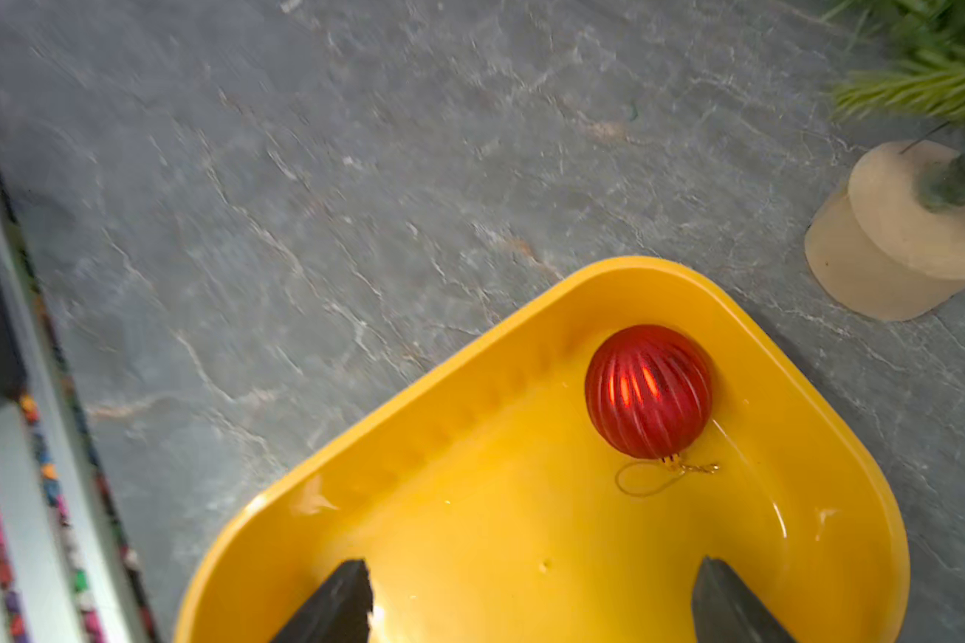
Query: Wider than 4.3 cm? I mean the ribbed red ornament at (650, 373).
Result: Yes
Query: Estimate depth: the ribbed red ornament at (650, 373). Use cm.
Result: 21.0 cm
